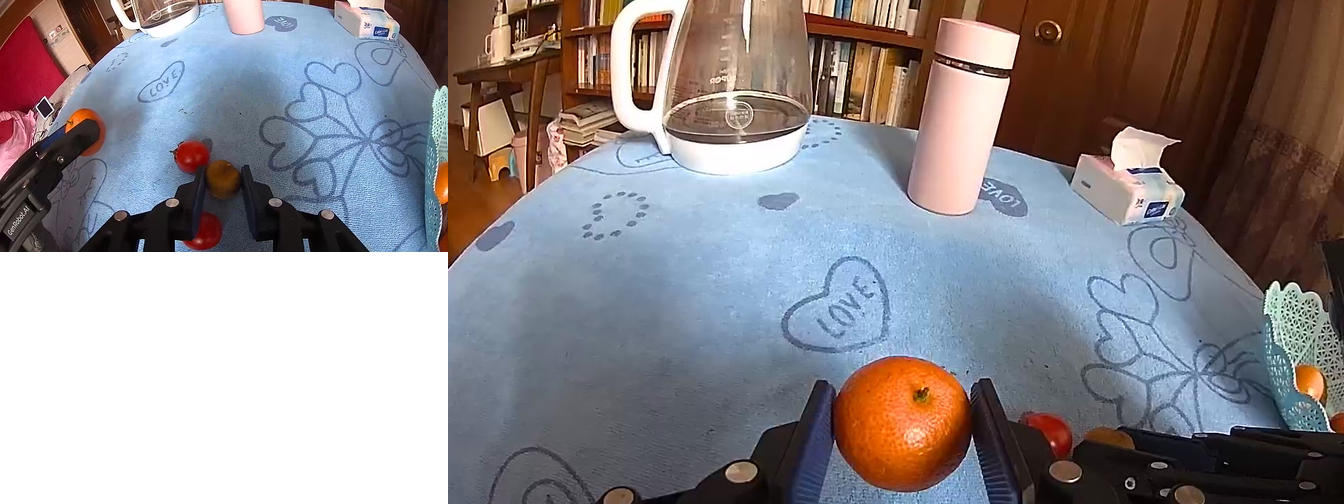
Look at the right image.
Let me know whether the pink thermos at [963, 116] exceeds 11 cm in width. Return a boolean.
=> false
How far from the camera would you say the blue tablecloth at [701, 310] is in cm? Roughly is fine.
=> 21
What's the depth of the tissue pack at [1129, 186] in this frame in cm? Roughly is fine.
=> 40
What's the z-distance of the orange tangerine at [903, 422] from the camera in cm? Roughly is fine.
=> 10
